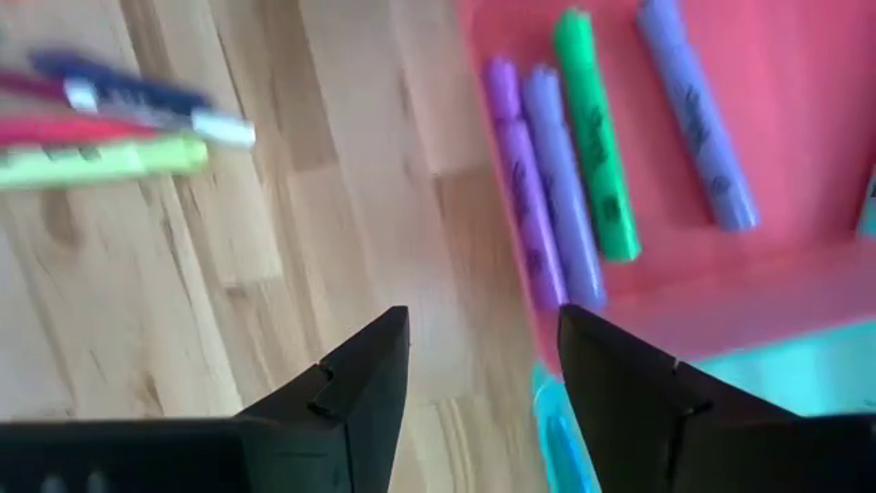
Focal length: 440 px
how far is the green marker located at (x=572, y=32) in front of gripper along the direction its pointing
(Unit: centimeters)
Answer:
Something like 13.4cm.
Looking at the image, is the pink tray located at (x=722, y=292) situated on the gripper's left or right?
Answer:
Right, as far as I can tell.
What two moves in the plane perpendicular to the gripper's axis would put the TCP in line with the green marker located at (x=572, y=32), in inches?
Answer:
The gripper should go 1.9in to the right and 3.0in up.
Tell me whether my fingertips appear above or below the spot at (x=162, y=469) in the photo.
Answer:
The fingertips appear above the spot at (x=162, y=469) in the photo.
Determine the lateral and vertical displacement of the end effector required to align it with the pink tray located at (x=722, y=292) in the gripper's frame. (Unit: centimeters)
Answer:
Aligning the claw with the pink tray located at (x=722, y=292) in the gripper's frame takes 13.5cm to the right and 5.0cm down.
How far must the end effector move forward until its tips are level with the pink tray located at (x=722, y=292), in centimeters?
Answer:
About 11.5cm, forward only.
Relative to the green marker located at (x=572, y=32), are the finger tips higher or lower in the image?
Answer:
The finger tips are lower in the image.
